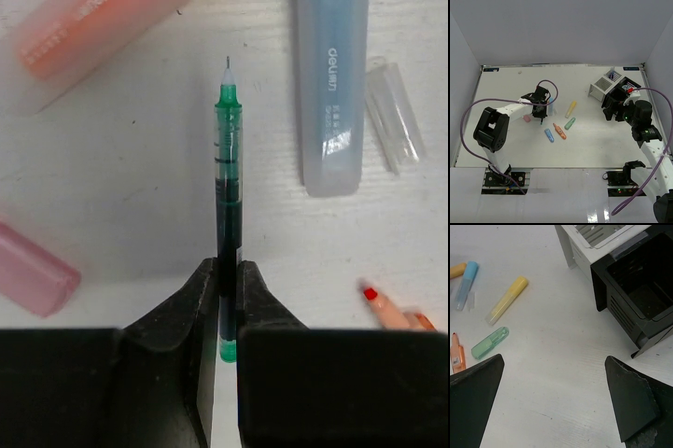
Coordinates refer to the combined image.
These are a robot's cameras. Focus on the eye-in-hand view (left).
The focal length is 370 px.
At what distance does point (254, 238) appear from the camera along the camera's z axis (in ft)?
0.55

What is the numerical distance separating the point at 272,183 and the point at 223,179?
0.04 m

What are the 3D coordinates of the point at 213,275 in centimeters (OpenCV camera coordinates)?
(-0.3, 1.7, 12.2)

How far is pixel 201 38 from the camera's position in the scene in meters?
0.14

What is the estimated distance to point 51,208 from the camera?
0.16m

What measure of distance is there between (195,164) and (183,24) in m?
0.05

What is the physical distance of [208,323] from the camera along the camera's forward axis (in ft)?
0.30

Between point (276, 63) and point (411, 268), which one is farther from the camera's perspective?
point (411, 268)

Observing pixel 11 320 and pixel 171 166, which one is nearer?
pixel 171 166

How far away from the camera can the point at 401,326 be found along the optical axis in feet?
0.58

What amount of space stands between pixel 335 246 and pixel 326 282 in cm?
2.0

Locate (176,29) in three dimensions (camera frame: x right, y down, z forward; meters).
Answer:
(-0.017, -0.070, 0.134)

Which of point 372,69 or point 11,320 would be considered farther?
point 11,320

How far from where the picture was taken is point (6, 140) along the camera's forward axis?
0.491 ft

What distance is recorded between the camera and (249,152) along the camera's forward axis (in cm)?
15.2

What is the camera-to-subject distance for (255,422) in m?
0.03

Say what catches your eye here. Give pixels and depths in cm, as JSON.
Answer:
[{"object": "green pen", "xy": [228, 158], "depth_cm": 12.5}, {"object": "blue marker", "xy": [330, 104], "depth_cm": 13.0}]

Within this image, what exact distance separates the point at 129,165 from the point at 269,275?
81mm
